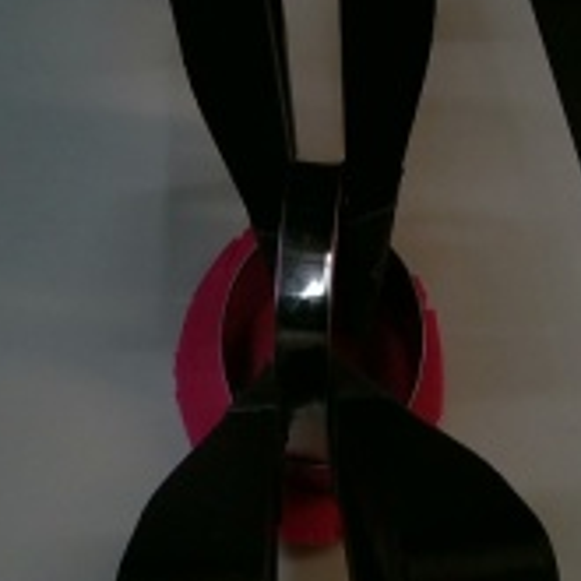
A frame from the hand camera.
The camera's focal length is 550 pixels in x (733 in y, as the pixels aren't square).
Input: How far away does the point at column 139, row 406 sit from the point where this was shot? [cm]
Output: It's 16.0 centimetres away.
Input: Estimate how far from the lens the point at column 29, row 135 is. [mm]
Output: I'd estimate 187 millimetres.
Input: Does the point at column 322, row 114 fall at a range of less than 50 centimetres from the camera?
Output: yep
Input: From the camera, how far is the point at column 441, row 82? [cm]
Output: 20.8 centimetres.
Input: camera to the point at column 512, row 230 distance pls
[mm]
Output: Roughly 190 millimetres.
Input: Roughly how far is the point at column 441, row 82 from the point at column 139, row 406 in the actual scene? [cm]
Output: Just about 13.9 centimetres.
